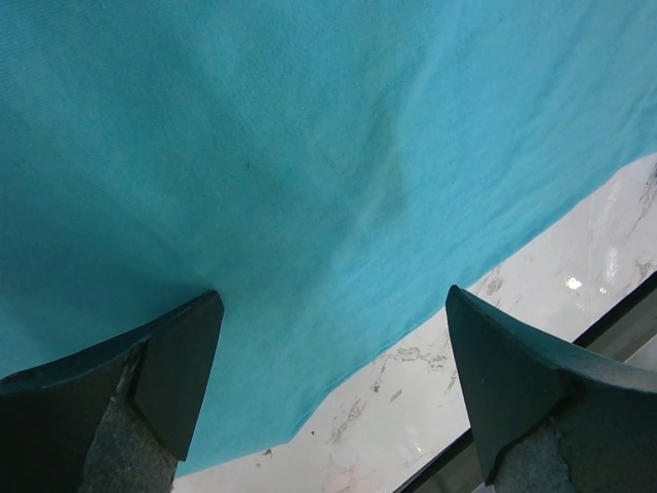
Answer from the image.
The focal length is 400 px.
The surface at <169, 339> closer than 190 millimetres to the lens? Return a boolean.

true

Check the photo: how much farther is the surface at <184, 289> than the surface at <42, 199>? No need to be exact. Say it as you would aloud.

thirty-five millimetres

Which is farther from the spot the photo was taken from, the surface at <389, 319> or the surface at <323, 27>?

the surface at <389, 319>

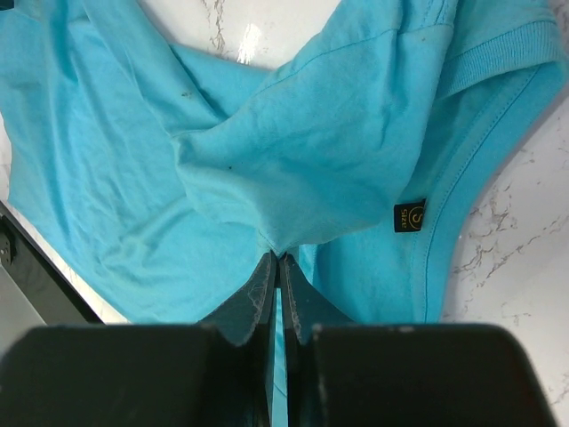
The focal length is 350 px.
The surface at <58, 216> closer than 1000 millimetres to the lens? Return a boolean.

true

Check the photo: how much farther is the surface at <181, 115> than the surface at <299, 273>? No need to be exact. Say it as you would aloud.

one hundred fifty millimetres

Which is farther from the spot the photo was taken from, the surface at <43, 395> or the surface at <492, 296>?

the surface at <492, 296>

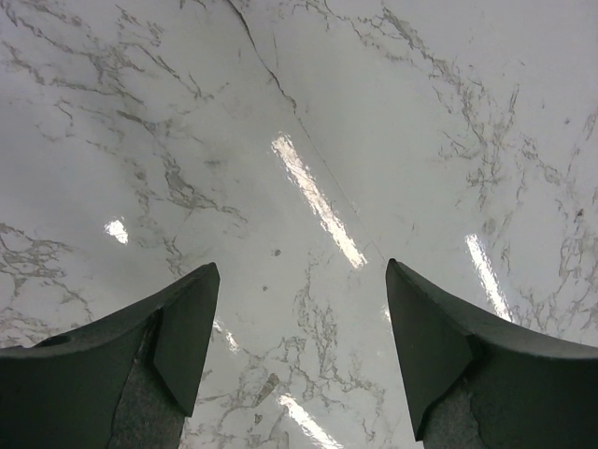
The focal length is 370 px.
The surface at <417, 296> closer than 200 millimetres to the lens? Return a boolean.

true

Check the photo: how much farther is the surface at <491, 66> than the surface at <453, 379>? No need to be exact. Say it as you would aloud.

one hundred forty-eight millimetres

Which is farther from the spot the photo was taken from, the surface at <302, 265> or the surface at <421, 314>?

the surface at <302, 265>

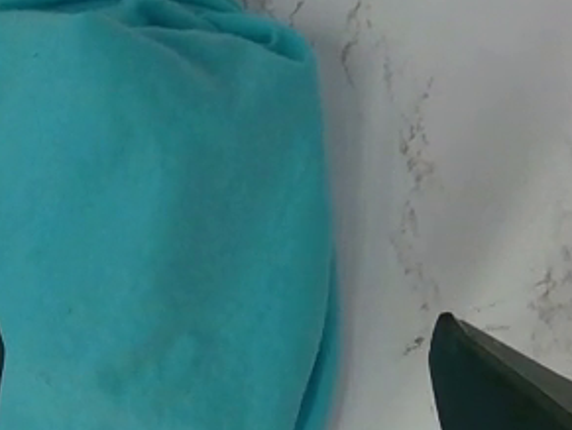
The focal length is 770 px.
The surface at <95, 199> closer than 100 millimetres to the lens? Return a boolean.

false

